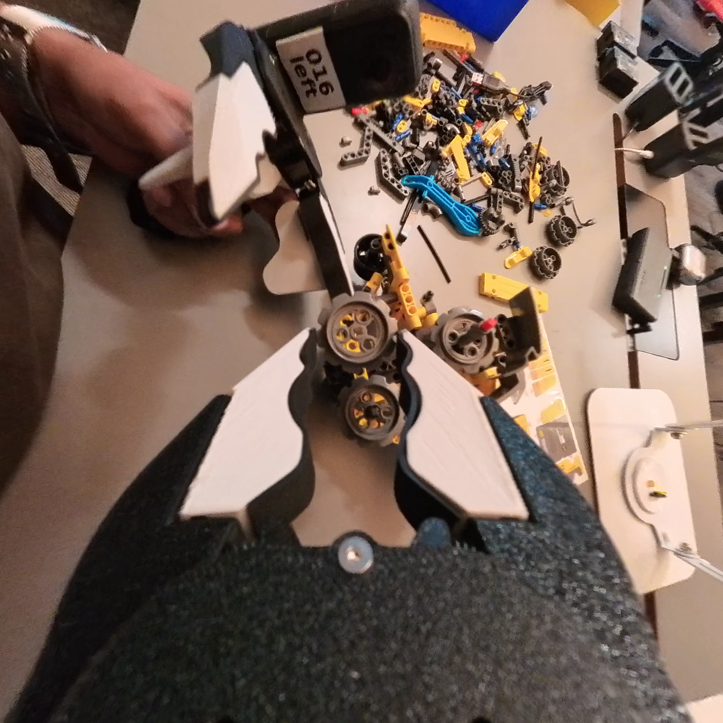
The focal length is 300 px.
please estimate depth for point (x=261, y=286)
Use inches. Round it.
10

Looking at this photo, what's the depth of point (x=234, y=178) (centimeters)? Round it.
10

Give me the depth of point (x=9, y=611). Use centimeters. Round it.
17

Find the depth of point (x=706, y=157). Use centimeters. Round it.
43

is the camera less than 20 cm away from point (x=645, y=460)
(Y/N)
N

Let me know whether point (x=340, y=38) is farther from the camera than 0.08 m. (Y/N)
Y

